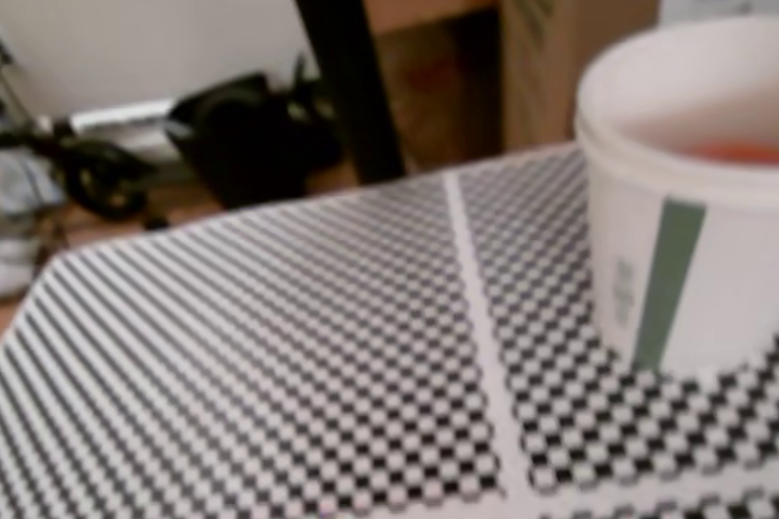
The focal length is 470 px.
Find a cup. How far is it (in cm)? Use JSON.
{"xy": [715, 238], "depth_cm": 12.4}
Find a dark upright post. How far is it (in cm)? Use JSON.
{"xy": [344, 80], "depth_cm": 25.4}
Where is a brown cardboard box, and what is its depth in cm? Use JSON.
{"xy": [571, 52], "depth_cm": 38.9}
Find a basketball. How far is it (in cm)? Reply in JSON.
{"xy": [737, 153], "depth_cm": 15.6}
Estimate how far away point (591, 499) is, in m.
0.16
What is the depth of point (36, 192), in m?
1.71
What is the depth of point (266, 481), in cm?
19.0
